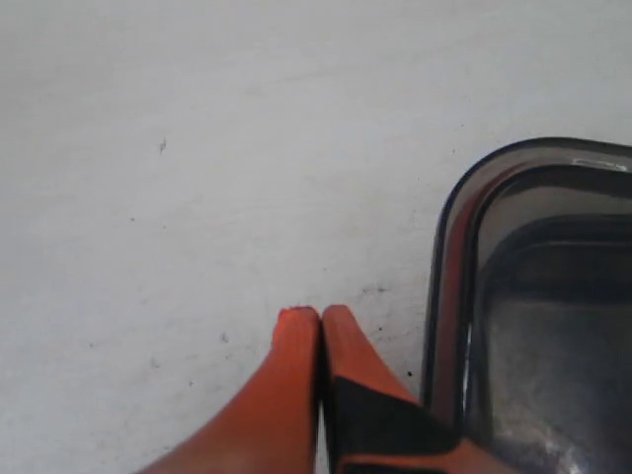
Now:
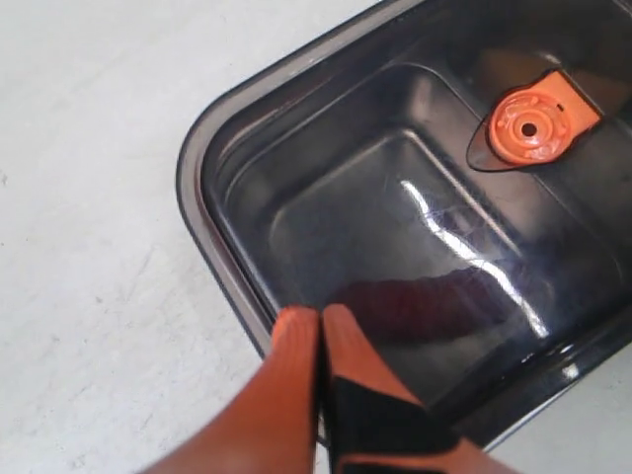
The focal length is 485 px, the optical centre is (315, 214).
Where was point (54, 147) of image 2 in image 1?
[235, 134]
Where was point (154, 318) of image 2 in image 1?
hidden
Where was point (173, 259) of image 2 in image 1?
hidden
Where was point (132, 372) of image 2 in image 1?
hidden
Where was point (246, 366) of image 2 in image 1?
out of view
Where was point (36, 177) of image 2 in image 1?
[203, 158]
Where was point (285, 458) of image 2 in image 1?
on the gripper
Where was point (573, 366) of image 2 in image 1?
out of view
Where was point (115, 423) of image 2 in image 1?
out of view
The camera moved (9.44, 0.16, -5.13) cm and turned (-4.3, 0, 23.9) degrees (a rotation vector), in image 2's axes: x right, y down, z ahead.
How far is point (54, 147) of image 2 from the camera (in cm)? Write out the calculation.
Match in image 1: (235, 134)
Lens distortion: small
With the camera's turn undone = (235, 134) rotated by (4.3, 0, -23.9) degrees = (201, 137)
Disparity in x = 201 − 54 = 147 px
Pixels from centre = 201 − 315 = -114 px
Depth = (focal length × move right − pixels from centre × move ahead) ÷ disparity = (485 × 9.44 − (-114) × (-5.13)) ÷ 147 = (4578.4 − 584.82) ÷ 147 = 3993.58 ÷ 147 = 27.2 cm
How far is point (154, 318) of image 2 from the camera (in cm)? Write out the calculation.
Match in image 1: hidden, so can't triangulate
Depth by eye ≈ 24.5 cm
